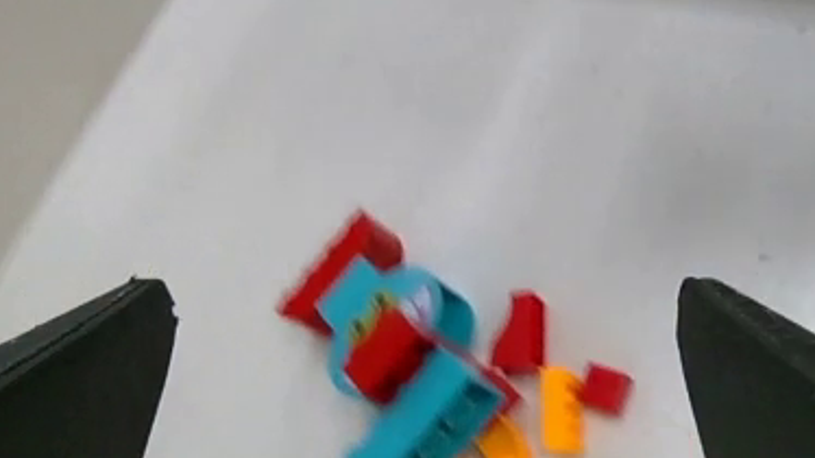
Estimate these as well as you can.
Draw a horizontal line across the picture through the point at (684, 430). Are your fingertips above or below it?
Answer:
above
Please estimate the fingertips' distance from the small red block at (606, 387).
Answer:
around 19.8 centimeters
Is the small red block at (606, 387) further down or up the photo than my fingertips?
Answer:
down
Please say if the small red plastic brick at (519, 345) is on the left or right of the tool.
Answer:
right
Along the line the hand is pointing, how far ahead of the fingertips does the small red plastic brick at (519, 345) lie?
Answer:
around 9.3 centimeters
